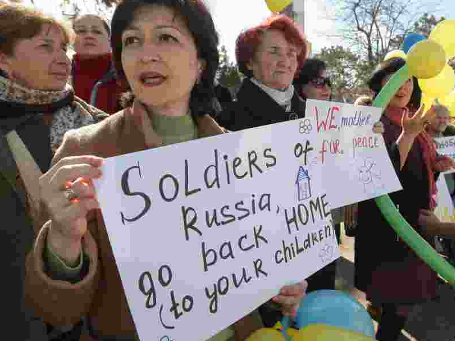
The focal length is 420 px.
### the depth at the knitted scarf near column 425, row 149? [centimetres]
213.9 centimetres

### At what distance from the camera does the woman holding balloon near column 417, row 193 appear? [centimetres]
204.7 centimetres

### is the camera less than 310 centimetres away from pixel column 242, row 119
yes

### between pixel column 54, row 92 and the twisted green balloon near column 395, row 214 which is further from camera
the twisted green balloon near column 395, row 214

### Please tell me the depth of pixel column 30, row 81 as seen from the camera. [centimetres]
148.4 centimetres

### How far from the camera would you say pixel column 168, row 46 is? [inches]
46.3 inches

